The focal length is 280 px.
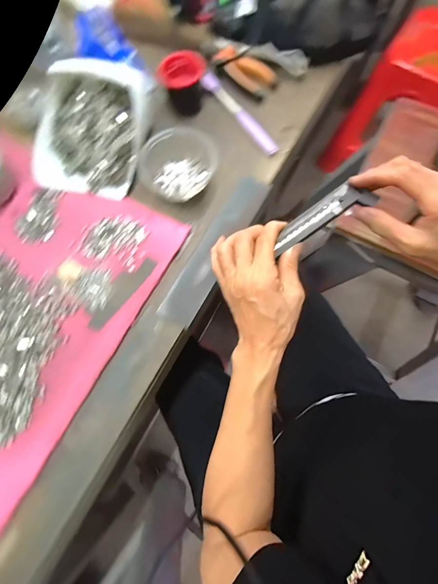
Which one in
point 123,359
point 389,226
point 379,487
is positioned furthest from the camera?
point 123,359

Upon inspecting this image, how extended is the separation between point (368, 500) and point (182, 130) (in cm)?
45.0

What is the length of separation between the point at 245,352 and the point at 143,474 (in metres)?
0.891

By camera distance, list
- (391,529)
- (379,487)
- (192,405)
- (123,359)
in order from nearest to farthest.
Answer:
(391,529)
(379,487)
(123,359)
(192,405)

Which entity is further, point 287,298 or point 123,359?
point 123,359

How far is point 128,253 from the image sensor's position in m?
0.399

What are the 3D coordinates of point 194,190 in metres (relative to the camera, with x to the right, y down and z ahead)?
(-0.036, -0.150, 0.418)

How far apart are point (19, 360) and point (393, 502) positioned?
1.350 feet

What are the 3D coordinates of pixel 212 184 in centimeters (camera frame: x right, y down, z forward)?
(-1.0, -16.4, 43.0)

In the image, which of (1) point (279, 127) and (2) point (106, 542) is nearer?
(1) point (279, 127)

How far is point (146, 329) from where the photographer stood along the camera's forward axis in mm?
378

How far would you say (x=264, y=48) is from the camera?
0.467 m

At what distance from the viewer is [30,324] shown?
14.72 inches

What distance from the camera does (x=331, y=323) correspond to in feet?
1.842

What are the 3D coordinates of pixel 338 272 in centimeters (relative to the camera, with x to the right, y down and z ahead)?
(23.9, -3.9, 57.0)

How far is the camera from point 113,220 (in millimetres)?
413

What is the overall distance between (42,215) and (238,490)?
436mm

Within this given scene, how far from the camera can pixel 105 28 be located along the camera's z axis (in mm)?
460

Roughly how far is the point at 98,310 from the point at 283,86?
47.4cm

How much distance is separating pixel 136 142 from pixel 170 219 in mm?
127

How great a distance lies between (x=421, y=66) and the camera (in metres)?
0.836

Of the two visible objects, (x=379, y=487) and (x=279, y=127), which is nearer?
(x=379, y=487)

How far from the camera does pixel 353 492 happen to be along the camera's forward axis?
22.2cm
